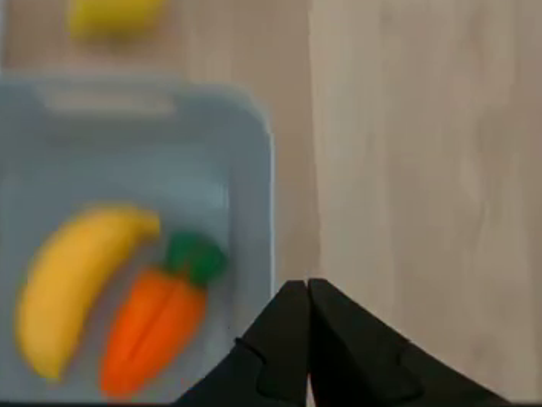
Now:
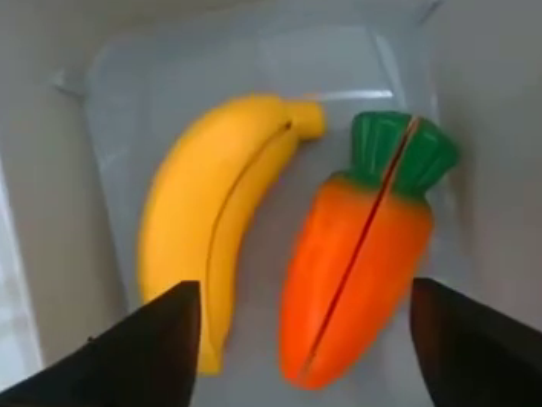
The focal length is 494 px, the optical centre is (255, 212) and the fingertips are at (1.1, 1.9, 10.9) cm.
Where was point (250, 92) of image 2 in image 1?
[113, 201]
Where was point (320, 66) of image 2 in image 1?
[164, 188]
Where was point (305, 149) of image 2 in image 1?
[144, 239]
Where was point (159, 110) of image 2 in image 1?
[49, 199]
